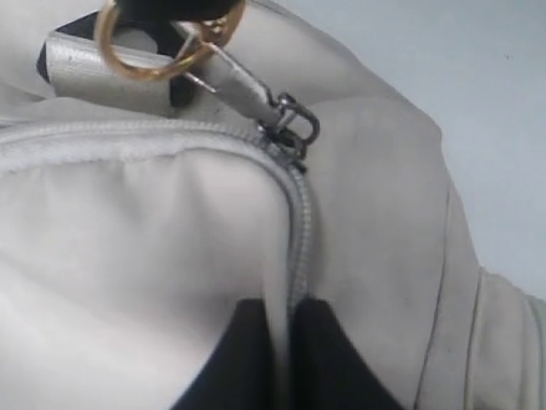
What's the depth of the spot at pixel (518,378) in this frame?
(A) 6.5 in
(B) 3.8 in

(A)

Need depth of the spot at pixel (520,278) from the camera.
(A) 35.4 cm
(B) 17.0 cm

(A)

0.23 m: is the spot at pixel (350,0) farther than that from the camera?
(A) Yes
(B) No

(A)

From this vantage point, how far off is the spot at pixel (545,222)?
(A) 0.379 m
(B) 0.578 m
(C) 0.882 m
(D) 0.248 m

(A)

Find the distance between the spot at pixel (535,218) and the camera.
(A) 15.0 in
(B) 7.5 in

(A)

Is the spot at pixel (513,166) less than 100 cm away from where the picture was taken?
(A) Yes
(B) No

(A)

